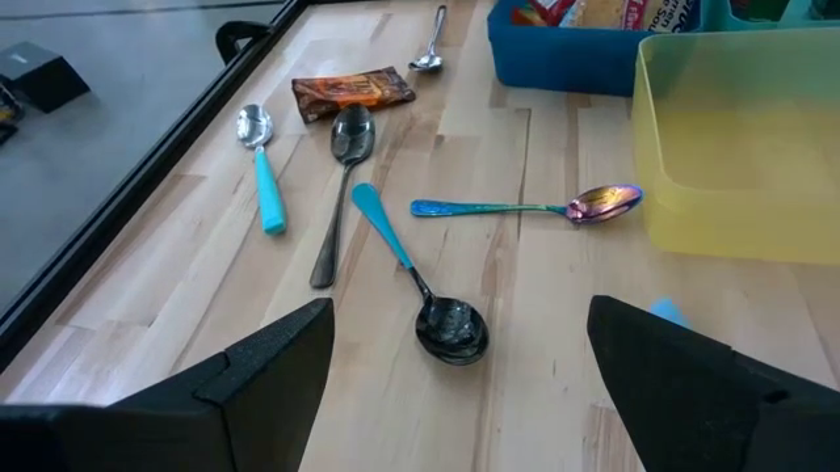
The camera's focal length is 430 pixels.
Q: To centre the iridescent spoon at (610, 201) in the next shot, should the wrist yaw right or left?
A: right
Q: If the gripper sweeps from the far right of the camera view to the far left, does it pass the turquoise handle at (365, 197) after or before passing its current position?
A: after
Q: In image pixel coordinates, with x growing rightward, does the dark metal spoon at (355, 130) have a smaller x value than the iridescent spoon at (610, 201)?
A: yes
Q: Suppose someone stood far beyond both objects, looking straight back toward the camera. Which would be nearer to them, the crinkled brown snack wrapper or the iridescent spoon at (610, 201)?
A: the crinkled brown snack wrapper
